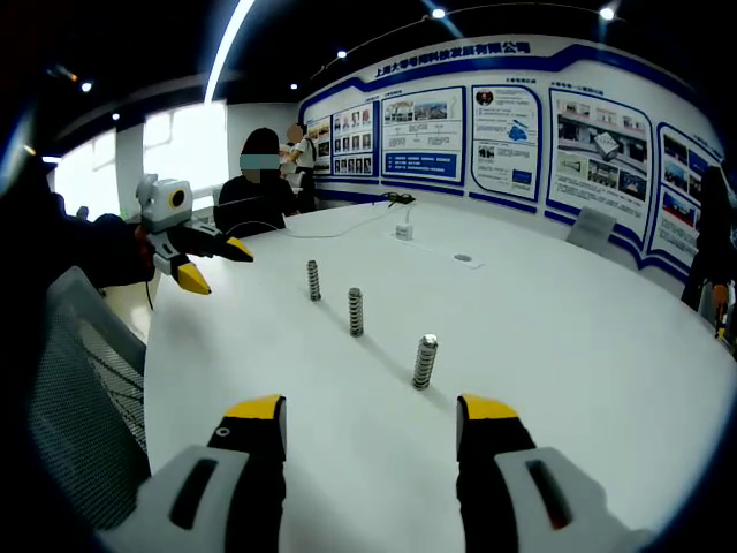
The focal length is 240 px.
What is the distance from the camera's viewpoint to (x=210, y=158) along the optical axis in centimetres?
329.6

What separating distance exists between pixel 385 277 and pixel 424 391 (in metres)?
0.239

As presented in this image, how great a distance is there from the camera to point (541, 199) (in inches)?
62.46

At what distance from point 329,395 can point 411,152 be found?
9.251 ft

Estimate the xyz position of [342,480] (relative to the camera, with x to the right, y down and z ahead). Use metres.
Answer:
(-0.021, 0.136, 0.128)

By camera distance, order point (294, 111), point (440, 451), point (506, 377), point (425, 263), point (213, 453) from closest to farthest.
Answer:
point (213, 453)
point (440, 451)
point (506, 377)
point (425, 263)
point (294, 111)

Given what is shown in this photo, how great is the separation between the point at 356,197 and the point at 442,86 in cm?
209.8

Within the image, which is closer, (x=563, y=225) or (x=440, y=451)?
(x=440, y=451)

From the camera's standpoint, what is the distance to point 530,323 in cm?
28.8

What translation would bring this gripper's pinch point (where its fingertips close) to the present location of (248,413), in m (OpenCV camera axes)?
(-0.056, -0.008, -0.044)

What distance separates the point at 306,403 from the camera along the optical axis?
189mm

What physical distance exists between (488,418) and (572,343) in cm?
28.1

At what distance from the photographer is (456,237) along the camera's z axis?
0.634 metres

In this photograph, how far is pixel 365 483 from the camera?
0.416 feet

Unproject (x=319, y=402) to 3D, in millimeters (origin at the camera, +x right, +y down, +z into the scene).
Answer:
(-46, 103, 192)

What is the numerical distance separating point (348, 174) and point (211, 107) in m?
3.138

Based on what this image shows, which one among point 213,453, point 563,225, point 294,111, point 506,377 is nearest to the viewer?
point 213,453

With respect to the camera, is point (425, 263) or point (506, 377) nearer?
point (506, 377)

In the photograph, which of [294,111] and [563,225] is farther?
[294,111]

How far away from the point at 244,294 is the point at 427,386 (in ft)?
1.022

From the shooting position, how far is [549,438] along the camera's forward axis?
0.136 meters

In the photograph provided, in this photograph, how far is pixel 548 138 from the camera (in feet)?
4.294

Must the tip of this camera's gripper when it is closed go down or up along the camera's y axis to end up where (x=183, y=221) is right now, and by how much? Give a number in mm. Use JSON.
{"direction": "up", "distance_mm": 149}

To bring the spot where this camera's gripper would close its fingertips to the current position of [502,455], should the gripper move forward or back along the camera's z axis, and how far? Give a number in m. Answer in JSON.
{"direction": "back", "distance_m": 0.072}

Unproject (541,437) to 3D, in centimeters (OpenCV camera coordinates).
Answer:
(14.6, 13.1, 14.0)

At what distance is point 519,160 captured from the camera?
1605 millimetres

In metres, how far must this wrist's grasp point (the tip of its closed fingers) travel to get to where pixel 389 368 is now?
0.109
